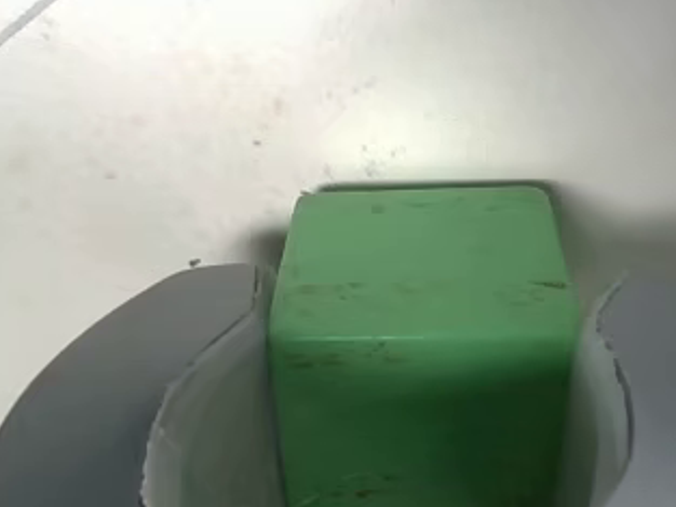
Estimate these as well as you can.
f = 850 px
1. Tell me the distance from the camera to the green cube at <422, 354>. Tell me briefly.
Depth: 10.8 centimetres.
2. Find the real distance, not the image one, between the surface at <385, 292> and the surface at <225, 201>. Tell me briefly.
Somewhere around 4.8 centimetres.
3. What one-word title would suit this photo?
Grasp
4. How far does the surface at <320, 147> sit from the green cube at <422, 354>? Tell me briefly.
5.1 centimetres or so.
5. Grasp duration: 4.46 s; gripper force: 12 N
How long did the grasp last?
4.46 s
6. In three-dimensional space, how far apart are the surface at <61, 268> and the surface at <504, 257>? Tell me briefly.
It comes to 9.1 centimetres.
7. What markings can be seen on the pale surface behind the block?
The pale surface has small dark specks and faint smudges on it.
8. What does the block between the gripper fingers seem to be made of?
It seems to be made of smooth, slightly shiny plastic or painted material.
